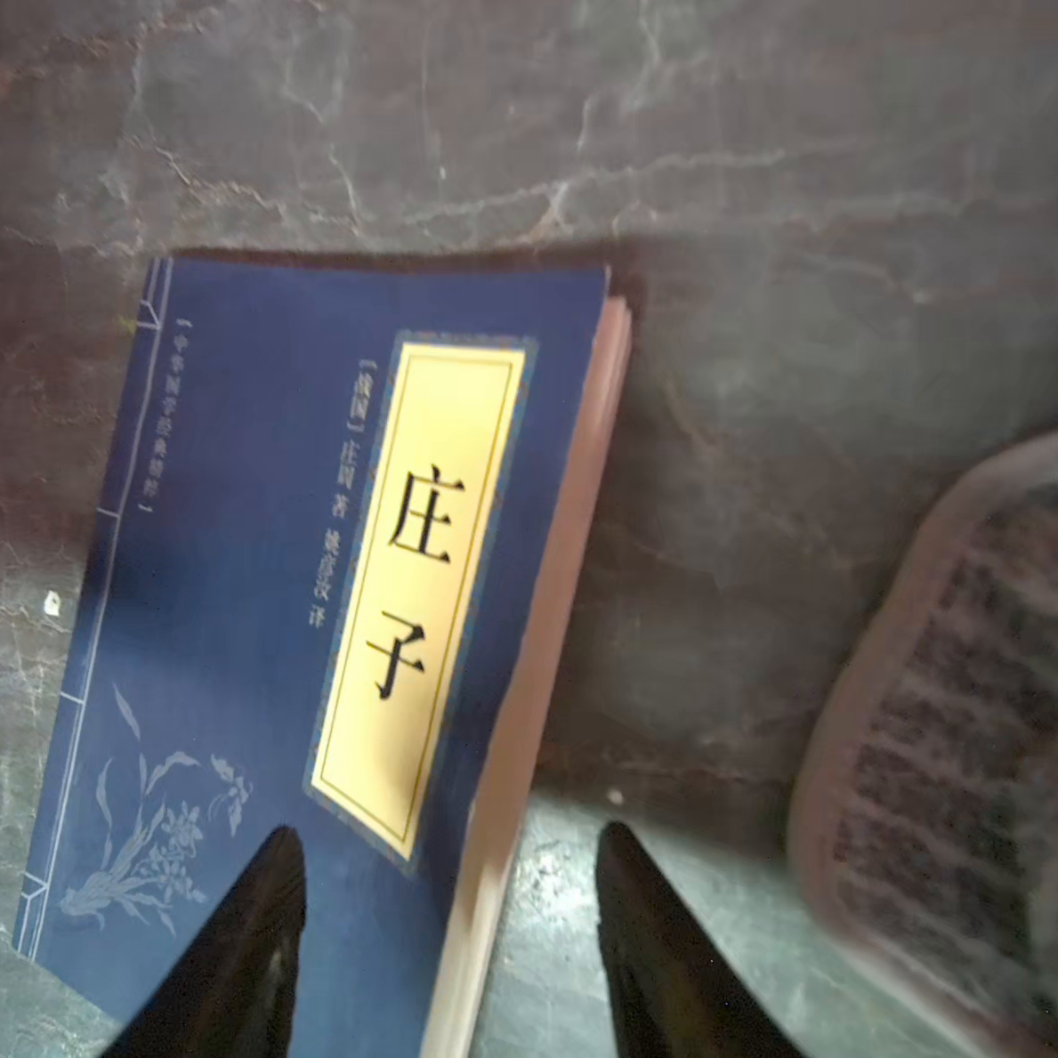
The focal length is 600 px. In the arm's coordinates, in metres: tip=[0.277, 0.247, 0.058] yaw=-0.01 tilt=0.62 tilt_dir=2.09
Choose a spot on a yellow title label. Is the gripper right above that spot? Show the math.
Yellow title label: at (454, 387)
Spot straight below the gripper: (477, 832)
Error right in the image ≈ -0.007 m
Error up in the image ≈ 0.079 m
Image right, in the arm's axes = (cos(yaw), sin(yaw)) = (cos(-0.01), sin(-0.01)) = (1.000, -0.010)
Image up, in the arm's axes = (-sin(yaw), cos(yaw)) = (0.010, 1.000)
Move = error right · image right + error up · image up = -0.007 · (1.000, -0.010) + 0.079 · (0.010, 1.000) = (-0.006, 0.079) m
Goal = tip + move = (0.277, 0.247) + (-0.006, 0.079) = (0.271, 0.326) m
Distance to move = √((-0.006)² + 0.079²) = 0.079 m
Lined up (within 0.02 m)? 0.079 ≥ 0.02, so no
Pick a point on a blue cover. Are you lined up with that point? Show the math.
Blue cover: at (199, 661)
Spot straight below the gripper: (477, 832)
Error right in the image ≈ -0.079 m
Error up in the image ≈ 0.022 m
Image right, in the arm's axes = (cos(yaw), sin(yaw)) = (cos(-0.01), sin(-0.01)) = (1.000, -0.010)
Image up, in the arm's axes = (-sin(yaw), cos(yaw)) = (0.010, 1.000)
Move = error right · image right + error up · image up = -0.079 · (1.000, -0.010) + 0.022 · (0.010, 1.000) = (-0.079, 0.023) m
Goal = tip + move = (0.277, 0.247) + (-0.079, 0.023) = (0.198, 0.270) m
Distance to move = √((-0.079)² + 0.023²) = 0.082 m
Lined up (within 0.02 m)? 0.082 ≥ 0.02, so no
